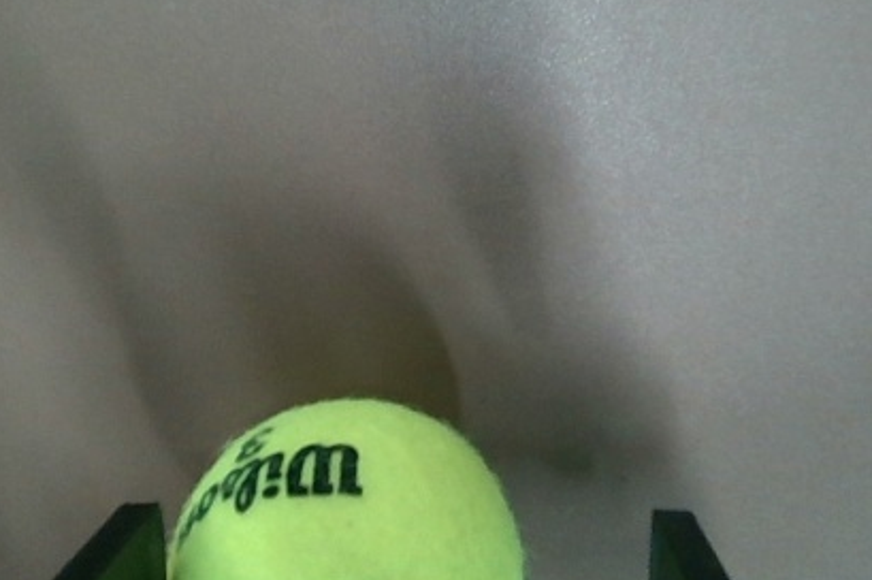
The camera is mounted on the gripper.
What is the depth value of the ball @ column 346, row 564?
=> Maybe 0.133 m.
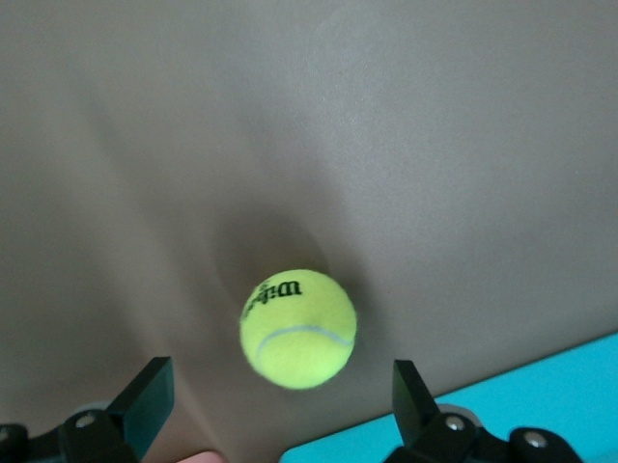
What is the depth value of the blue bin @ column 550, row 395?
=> Maybe 0.221 m.
